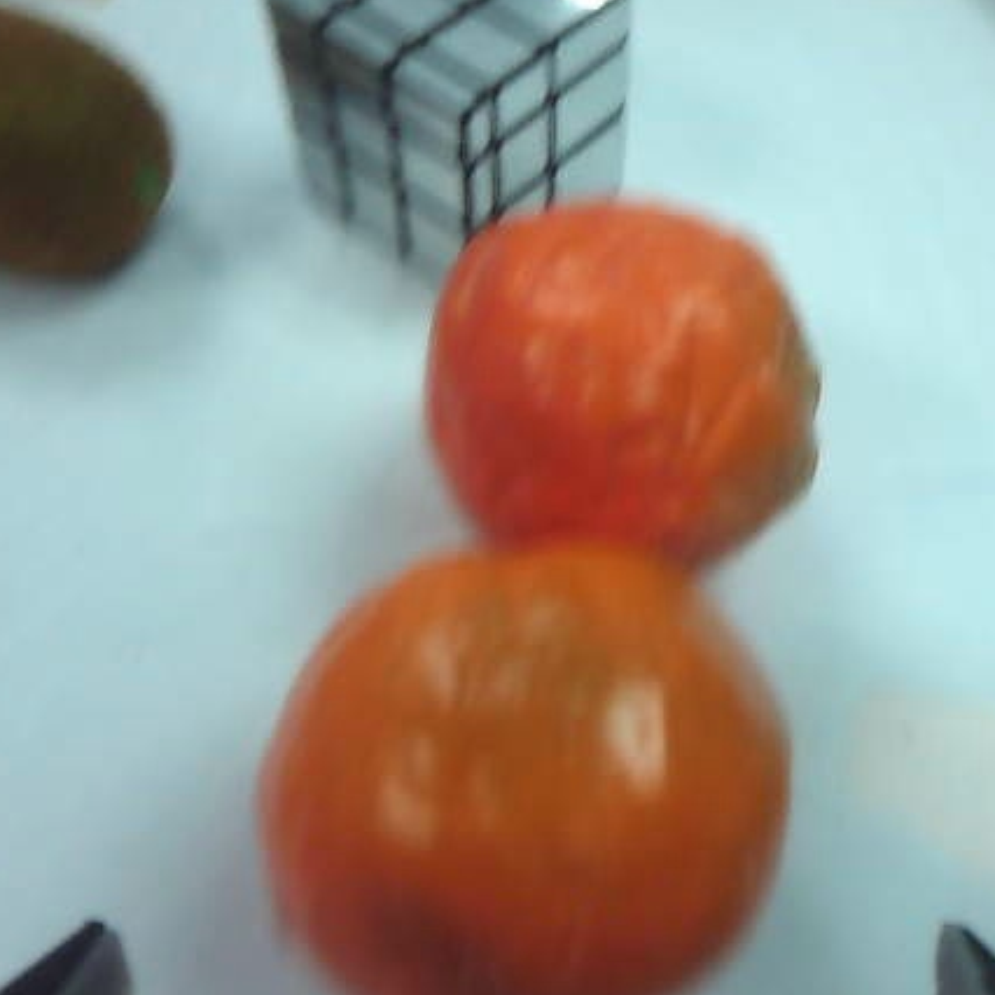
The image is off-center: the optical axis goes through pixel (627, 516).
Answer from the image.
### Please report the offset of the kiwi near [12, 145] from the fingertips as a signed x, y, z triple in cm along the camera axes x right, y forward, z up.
-11.5, 12.0, 11.3

